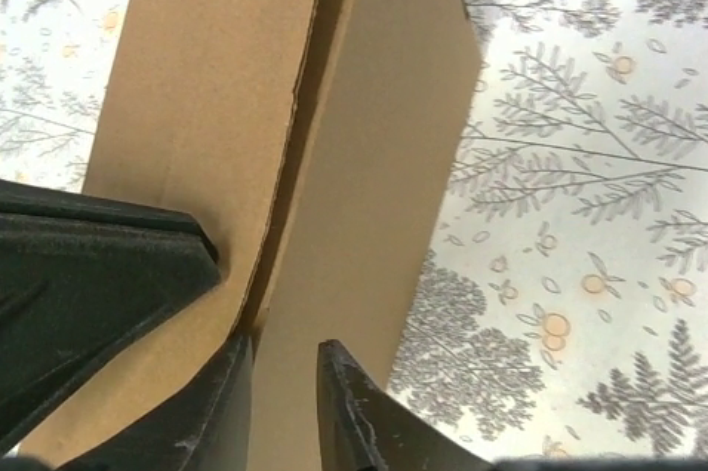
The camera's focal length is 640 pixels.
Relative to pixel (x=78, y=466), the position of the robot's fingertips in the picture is higher.
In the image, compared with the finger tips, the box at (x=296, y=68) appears higher.
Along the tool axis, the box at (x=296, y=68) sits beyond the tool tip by 0.04 meters.
